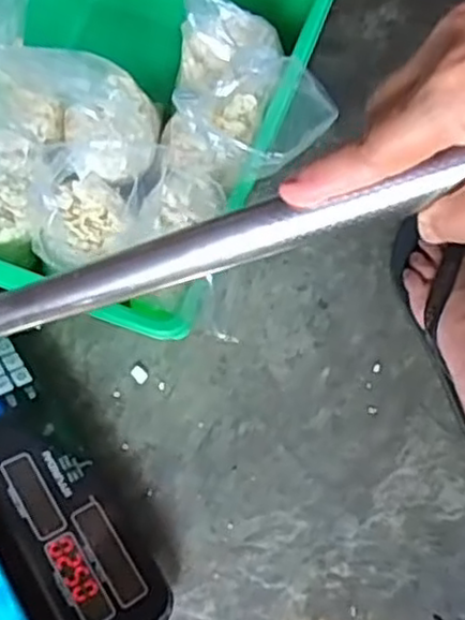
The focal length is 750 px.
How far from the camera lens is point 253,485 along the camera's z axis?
674 mm

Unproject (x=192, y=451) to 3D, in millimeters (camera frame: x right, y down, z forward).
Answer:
(-37, 125, 689)

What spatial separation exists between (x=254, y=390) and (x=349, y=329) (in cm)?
10.6

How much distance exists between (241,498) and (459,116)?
499 millimetres

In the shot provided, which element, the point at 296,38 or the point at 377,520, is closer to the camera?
the point at 377,520

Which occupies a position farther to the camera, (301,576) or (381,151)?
(301,576)

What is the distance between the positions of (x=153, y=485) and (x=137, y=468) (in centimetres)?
2.1

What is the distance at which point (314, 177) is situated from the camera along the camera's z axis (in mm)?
276

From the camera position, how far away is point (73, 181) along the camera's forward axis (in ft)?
2.120

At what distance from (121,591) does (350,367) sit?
0.273m

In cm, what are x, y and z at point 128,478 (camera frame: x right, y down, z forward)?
(-9.3, 14.8, 68.2)

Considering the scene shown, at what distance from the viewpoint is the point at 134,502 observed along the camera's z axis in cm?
67.5

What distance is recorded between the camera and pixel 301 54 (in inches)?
29.04

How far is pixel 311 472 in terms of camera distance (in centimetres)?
67.4

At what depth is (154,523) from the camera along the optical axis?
26.38 inches

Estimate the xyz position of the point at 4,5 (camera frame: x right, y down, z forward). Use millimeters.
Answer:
(-181, -242, 576)

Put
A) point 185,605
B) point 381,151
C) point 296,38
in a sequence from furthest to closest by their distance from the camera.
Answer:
point 296,38, point 185,605, point 381,151

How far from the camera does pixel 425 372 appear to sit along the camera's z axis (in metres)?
0.692

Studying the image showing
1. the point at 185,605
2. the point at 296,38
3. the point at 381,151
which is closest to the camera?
the point at 381,151

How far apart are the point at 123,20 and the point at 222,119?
0.810 ft

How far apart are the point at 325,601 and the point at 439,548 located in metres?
0.105

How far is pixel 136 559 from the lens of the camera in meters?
0.628
